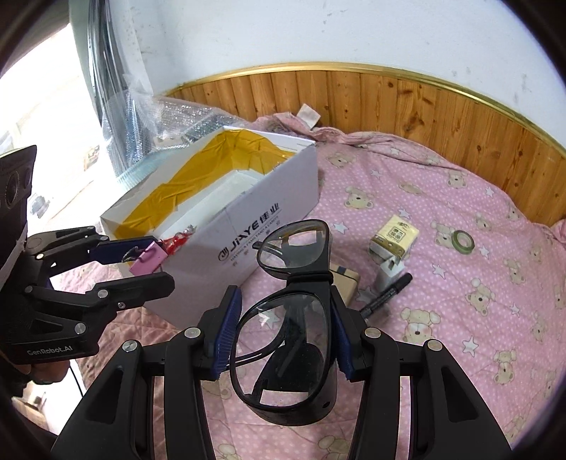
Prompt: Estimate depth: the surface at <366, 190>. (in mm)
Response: 402mm

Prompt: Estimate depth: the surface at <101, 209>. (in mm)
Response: 574mm

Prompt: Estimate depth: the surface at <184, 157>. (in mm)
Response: 370mm

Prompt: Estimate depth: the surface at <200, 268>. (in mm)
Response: 225mm

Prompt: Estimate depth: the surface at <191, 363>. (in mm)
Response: 61mm

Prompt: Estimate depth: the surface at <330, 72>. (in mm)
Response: 420mm

